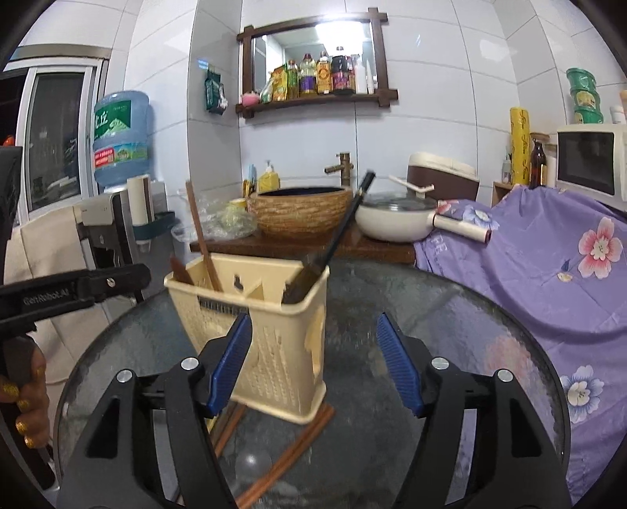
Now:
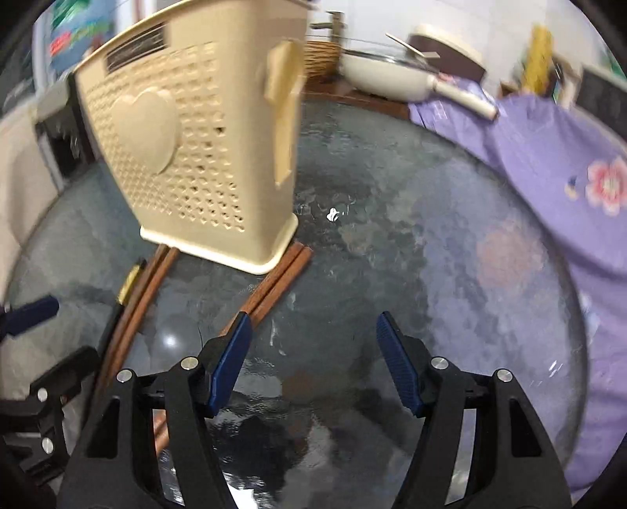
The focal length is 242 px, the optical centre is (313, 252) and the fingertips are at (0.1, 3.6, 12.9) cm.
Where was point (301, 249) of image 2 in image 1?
[329, 407]
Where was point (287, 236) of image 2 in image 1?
[320, 398]
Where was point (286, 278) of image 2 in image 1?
[320, 425]
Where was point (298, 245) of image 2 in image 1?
[327, 404]
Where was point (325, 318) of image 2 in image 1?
[349, 441]
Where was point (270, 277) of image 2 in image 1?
[309, 426]
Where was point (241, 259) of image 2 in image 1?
[290, 414]
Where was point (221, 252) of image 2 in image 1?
[276, 410]
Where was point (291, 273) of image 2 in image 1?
[323, 422]
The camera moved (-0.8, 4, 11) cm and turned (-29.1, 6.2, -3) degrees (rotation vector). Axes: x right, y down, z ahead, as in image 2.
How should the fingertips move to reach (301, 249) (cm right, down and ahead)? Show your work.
Same point in image 1: (329, 407)
Lens distortion: too large to triangulate
Estimated depth ≈ 16.7 cm
Right of the camera = (x − centre x) × depth / focal length = (301 − 313) × 16.7 / 242 = -0.8 cm
Down from the camera = (y − centre y) × depth / focal length = (249 − 252) × 16.7 / 242 = -0.2 cm
Offset = (right, down, depth) − fingertips = (-0.8, -0.2, 16.7) − (0.1, 3.6, 12.9) = (-0.9, -3.8, 3.8) cm
Between the fingers? no
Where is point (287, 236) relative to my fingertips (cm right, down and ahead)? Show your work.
Same point in image 1: (320, 398)
Lens distortion: too large to triangulate
Estimated depth ≈ 17.2 cm
Right of the camera = (x − centre x) × depth / focal length = (287 − 313) × 17.2 / 242 = -1.8 cm
Down from the camera = (y − centre y) × depth / focal length = (236 − 252) × 17.2 / 242 = -1.1 cm
Offset = (right, down, depth) − fingertips = (-1.8, -1.1, 17.2) − (0.1, 3.6, 12.9) = (-1.9, -4.7, 4.3) cm
Between the fingers? no
